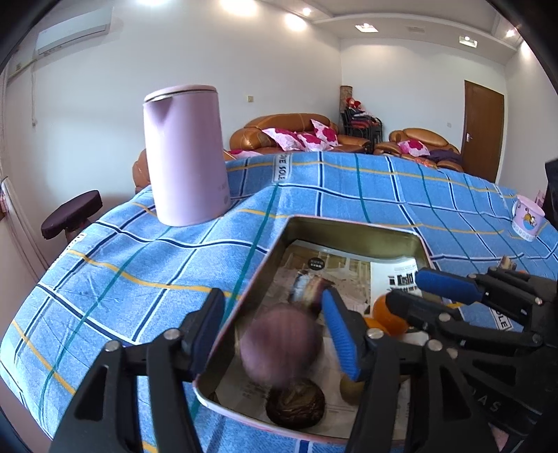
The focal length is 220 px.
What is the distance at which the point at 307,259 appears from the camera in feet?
0.764

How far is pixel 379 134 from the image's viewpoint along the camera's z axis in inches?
131.83

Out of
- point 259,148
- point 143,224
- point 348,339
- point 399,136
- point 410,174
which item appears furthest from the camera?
point 399,136

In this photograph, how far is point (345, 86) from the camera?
135.21 inches

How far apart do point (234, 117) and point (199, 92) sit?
2.428m

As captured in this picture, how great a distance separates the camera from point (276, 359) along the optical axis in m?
0.101

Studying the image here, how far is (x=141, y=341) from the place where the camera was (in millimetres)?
147

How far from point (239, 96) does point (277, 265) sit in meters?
2.681

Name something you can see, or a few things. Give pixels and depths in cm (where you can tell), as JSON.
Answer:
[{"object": "metal tin", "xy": [349, 230], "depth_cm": 21.8}, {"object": "small printed cup", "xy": [527, 223]}, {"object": "purple-brown round fruit", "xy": [279, 348], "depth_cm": 10.5}]

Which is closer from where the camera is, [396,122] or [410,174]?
[410,174]

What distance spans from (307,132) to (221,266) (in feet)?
9.902

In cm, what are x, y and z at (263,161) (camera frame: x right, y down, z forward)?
(-1.9, -16.1, 42.5)

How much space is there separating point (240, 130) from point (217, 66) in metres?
0.887

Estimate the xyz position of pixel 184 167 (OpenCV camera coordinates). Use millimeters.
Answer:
(-127, -102, 277)

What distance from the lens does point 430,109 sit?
2536mm

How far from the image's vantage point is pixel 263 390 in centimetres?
12.1

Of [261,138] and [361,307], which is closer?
[361,307]

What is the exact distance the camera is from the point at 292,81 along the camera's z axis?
2606mm
